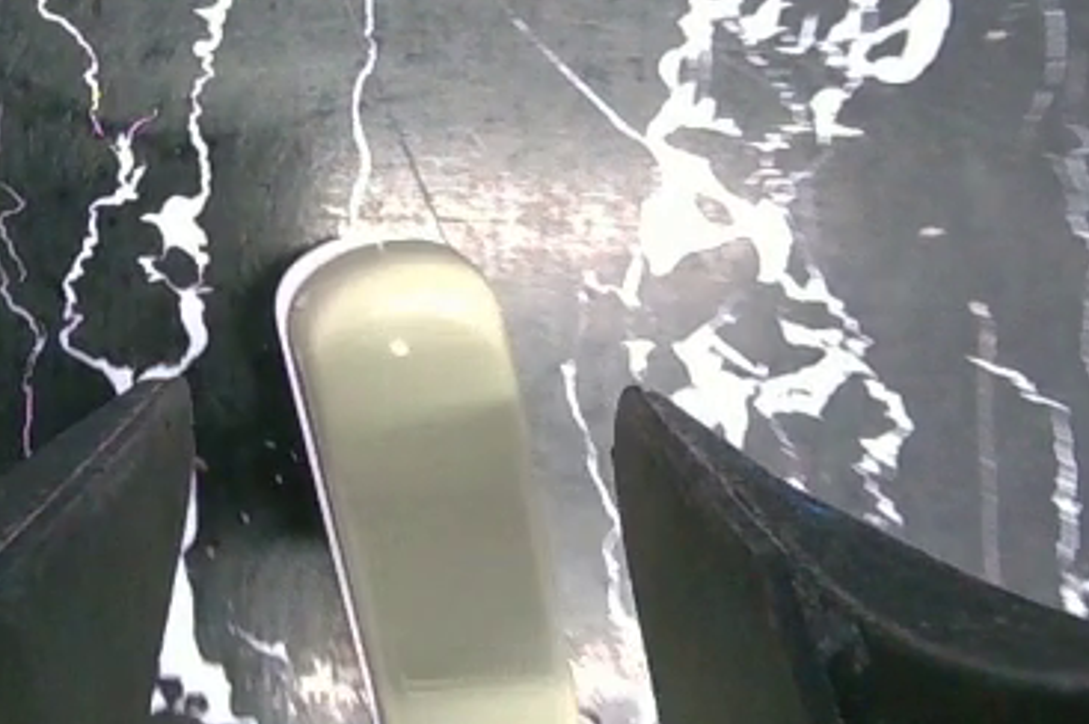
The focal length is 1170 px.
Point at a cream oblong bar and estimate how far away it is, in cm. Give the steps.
Pixel: (393, 336)
Edge pixels: (350, 611), (549, 562)
Span in the image = sqrt((549 - 350)**2 + (611 - 562)**2) = 205 px
Actual span ~ 2.8 cm
Depth = focal length * actual span / span in the image = 1170 * 2.8 / 205 = 16.0 cm
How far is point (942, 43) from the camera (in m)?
0.214
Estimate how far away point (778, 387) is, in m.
0.211
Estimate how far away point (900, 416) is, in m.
0.215
